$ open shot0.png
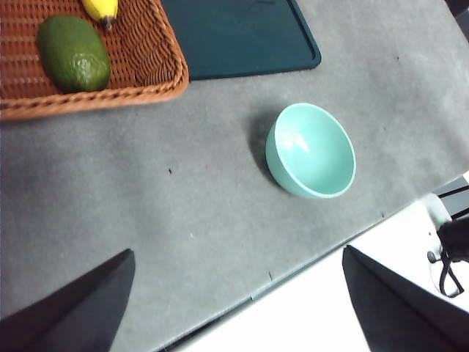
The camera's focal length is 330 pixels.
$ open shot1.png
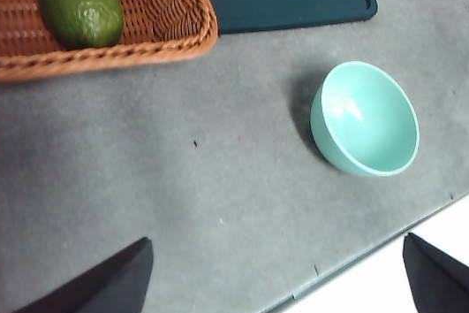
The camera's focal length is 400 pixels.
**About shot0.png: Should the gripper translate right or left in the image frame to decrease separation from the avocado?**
Left.

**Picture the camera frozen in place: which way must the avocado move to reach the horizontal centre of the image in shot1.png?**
Right.

